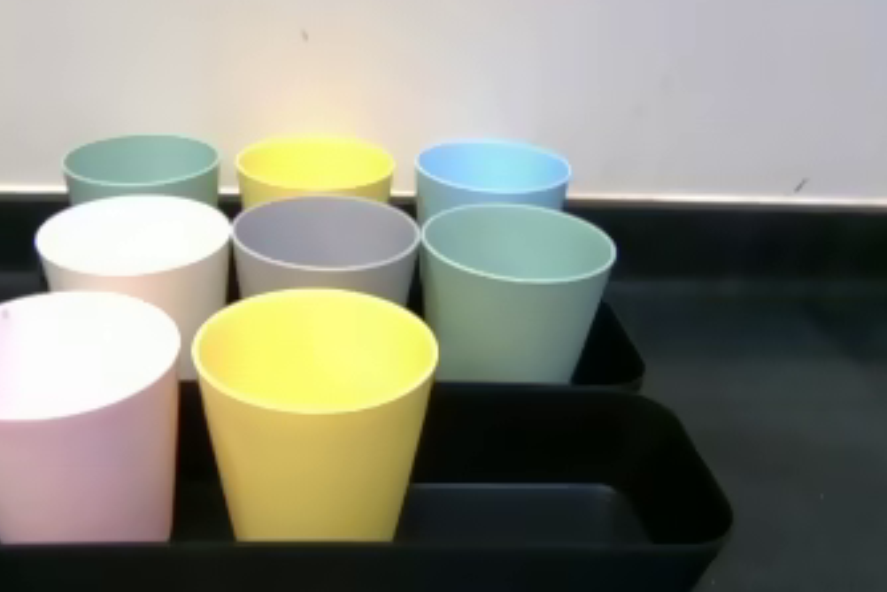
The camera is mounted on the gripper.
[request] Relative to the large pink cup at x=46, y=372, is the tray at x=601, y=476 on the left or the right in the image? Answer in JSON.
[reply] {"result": "right"}
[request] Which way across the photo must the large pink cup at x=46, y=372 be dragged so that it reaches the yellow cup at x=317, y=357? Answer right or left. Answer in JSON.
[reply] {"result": "right"}
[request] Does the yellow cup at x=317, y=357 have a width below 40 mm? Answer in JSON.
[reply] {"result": false}
